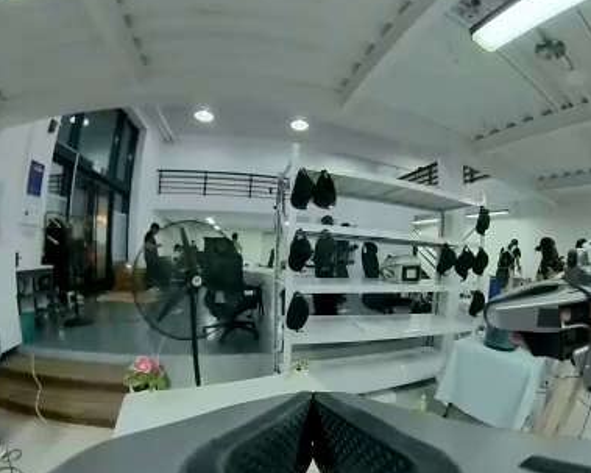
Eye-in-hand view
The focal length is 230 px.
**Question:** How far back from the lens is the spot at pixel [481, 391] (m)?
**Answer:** 1.09 m.

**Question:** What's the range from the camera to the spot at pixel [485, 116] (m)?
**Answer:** Looks like 2.07 m.

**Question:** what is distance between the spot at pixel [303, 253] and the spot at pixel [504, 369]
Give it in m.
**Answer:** That's roughly 1.51 m.

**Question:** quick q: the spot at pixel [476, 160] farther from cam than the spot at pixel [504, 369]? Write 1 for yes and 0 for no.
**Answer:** 1

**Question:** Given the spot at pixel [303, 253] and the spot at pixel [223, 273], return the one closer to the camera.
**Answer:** Looks like the spot at pixel [303, 253].

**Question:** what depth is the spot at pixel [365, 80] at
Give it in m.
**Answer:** I'd estimate 1.75 m.

